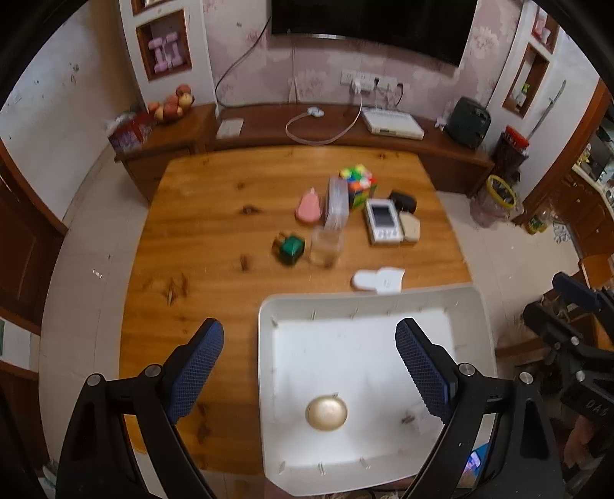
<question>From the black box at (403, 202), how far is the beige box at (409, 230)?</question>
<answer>Around 7 cm.</answer>
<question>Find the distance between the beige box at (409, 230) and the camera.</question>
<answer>Around 38 cm.</answer>
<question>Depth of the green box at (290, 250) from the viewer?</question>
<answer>Around 34 cm.</answer>
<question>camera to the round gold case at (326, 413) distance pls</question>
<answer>Around 25 cm.</answer>
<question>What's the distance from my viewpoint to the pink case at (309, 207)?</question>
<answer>Around 41 cm.</answer>
